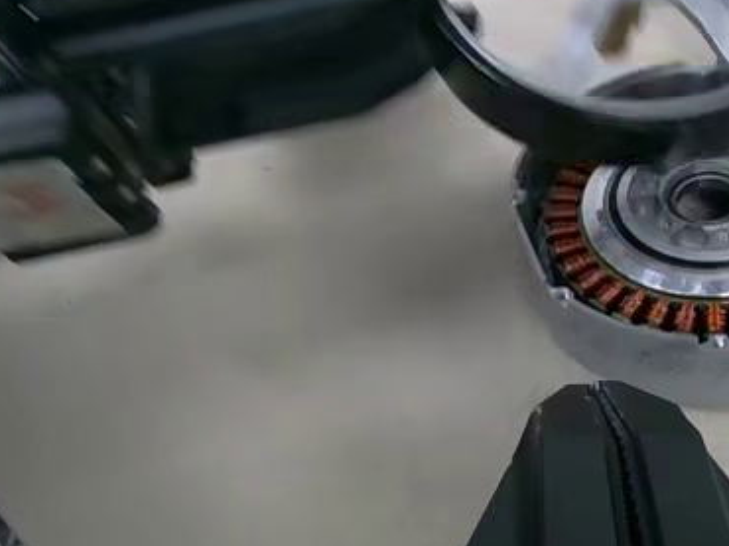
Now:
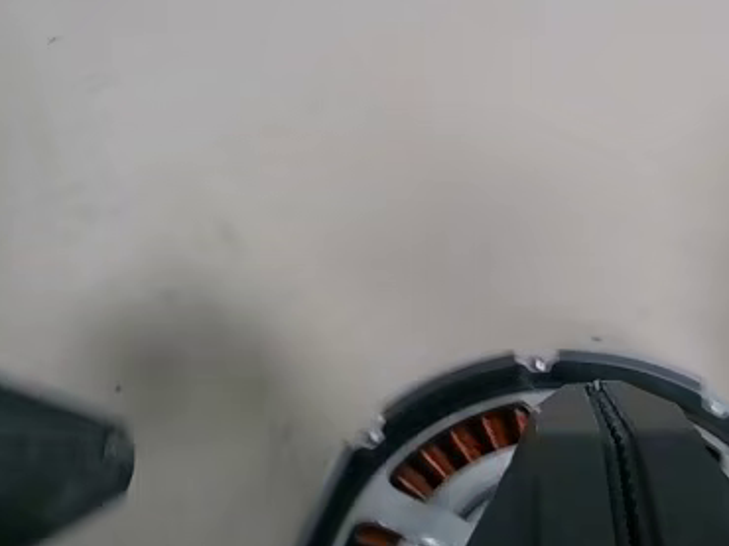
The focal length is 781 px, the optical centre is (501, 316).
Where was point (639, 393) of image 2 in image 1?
on the gripper
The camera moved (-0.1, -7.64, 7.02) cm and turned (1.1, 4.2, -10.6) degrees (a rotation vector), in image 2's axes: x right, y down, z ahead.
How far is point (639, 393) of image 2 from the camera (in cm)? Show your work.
In image 1: it moves with the camera, so can't triangulate
Depth by eye ≈ 9.1 cm
